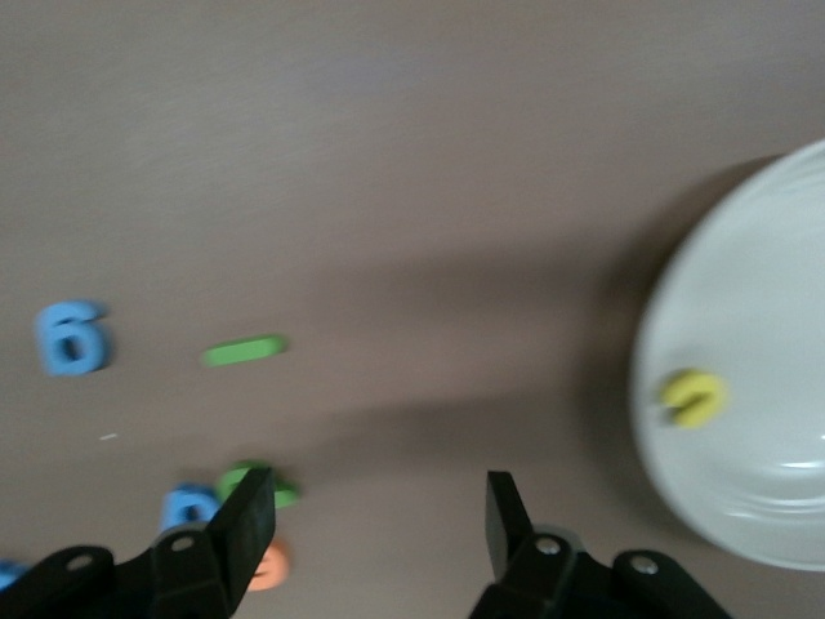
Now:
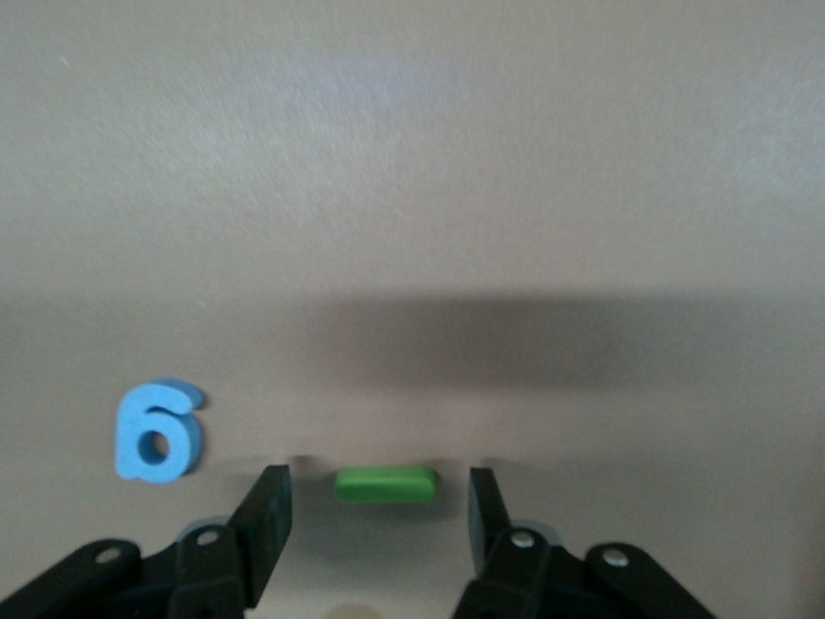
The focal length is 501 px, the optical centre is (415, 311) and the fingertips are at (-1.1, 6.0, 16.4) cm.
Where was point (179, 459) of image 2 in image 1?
[93, 358]
